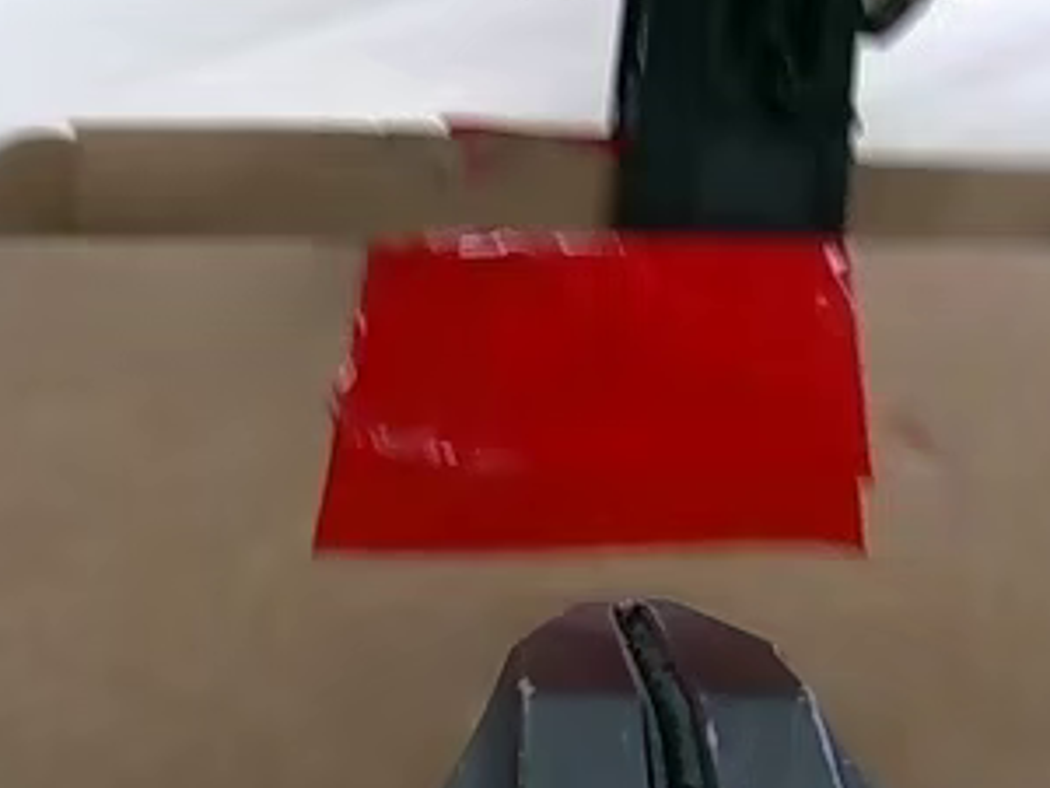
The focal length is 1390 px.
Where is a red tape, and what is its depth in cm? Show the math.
Position in the image: (547, 386)
Edge pixels: (341, 394), (862, 394)
Size in pixels = 862 - 341 = 521 px
Actual size ≈ 4.7 cm
Distance = focal length × actual size / size in pixels = 1390 × 4.7 / 521 = 12.5 cm
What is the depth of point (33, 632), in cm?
11.2
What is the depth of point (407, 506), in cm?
11.7
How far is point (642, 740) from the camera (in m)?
0.072
